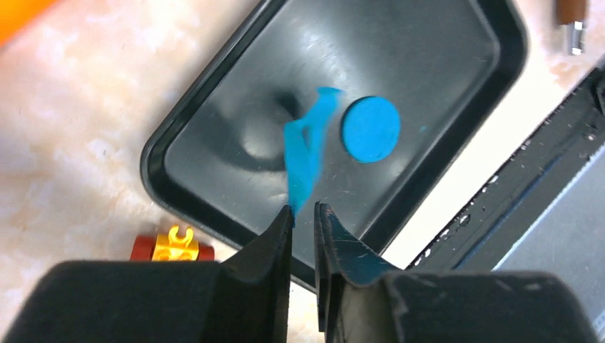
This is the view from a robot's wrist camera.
I'm trying to figure out where the blue dough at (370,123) is compared to the tips of the gripper fingers. Can you give me x, y, z in centimetres? The axes follow the camera: x right, y down, z forward.
(6.0, -6.5, 14.7)
